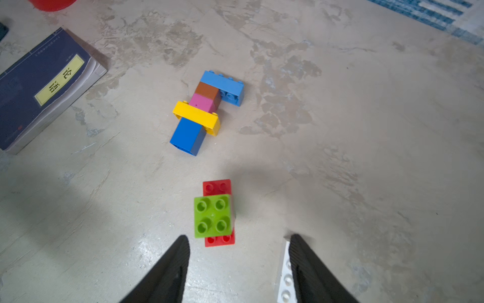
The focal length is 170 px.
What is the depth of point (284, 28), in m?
0.324
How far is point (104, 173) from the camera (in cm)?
25.9
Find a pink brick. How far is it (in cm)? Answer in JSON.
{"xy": [200, 102], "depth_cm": 25.0}
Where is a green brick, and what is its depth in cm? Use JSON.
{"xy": [214, 207], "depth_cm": 15.3}
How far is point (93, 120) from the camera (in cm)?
28.2
